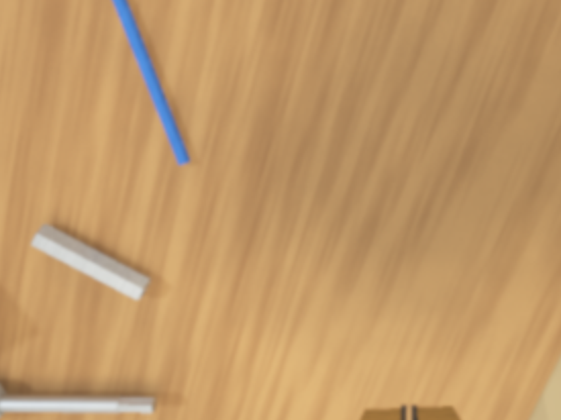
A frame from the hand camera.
the spot at (419, 300) depth (from camera)	7 in
viewer distance to the spot at (207, 335)	8 in
which nearer the spot at (525, 60) vs the spot at (331, 333)	The spot at (525, 60)
spatial distance the spot at (419, 300) to the spot at (470, 372)	1 in
depth of the spot at (470, 372)	8 in
sensor-to-spot at (264, 15) distance	7 in
